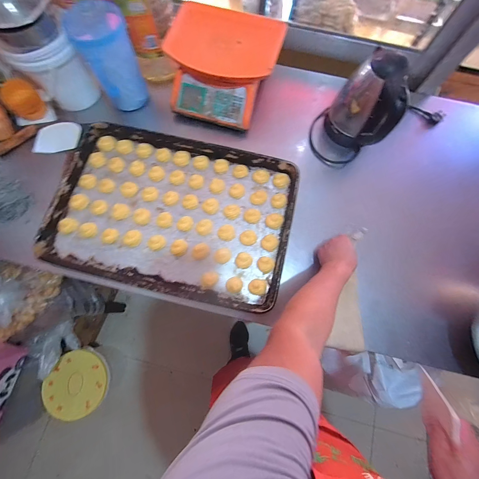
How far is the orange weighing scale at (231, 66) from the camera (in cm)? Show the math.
Opposite edges: (232, 10), (201, 120)
Physical span ≈ 32.0 cm
Span in pixels = √((232 - 201)² + (120 - 10)²) = 114 px
Focal length ≈ 240 px
Distance = focal length × physical span / span in pixels = 240 × 32.0 / 114 = 67.4 cm
